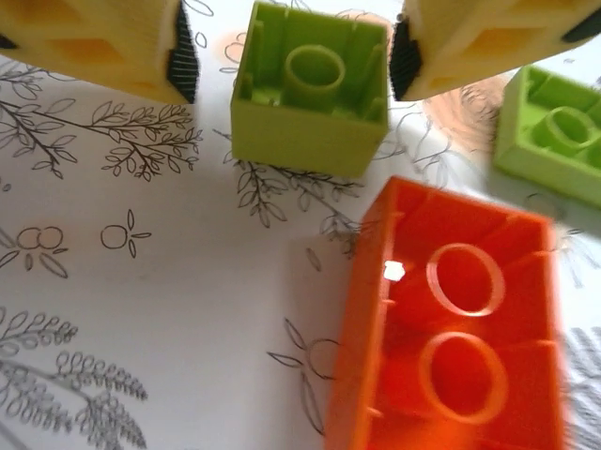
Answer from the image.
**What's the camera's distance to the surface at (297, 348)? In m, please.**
about 0.075 meters

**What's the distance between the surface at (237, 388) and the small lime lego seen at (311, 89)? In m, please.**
about 0.062 meters

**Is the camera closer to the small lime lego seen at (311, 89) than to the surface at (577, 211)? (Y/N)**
Y

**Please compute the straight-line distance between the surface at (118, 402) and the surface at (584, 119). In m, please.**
about 0.131 meters

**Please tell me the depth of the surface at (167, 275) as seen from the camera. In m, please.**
about 0.077 meters

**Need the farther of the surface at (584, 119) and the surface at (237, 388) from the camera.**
the surface at (584, 119)

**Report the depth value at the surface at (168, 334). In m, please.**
about 0.072 meters

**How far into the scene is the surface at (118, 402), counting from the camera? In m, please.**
about 0.066 meters

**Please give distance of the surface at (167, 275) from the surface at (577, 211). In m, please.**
about 0.108 meters

